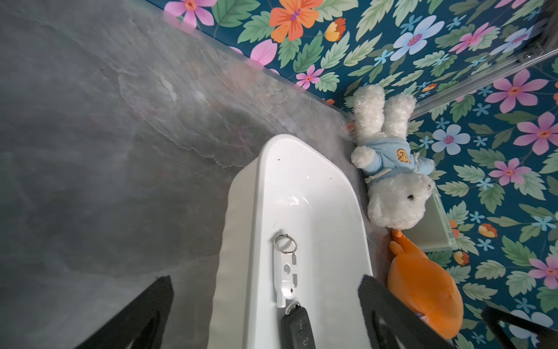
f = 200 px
**Between the black car key near (297,327) and the white key fob near (285,272), how far is it?**
4.6cm

**Give me the range from the camera to the white key fob near (285,272).**
20.9cm

**How much distance separates the camera from the black car key near (297,327)?**
18.4cm

**What is the depth value of the point at (400,113)?**
47.4cm

**Quick one: the point at (480,212) or the point at (149,274), which is farther out from the camera?**
the point at (480,212)

**What is the Euclidean distance between the point at (480,212) and the point at (463,203)?**
4.3cm

**From the camera's point of view, which is nearer: the point at (476,134) or the point at (268,89)?**
the point at (268,89)

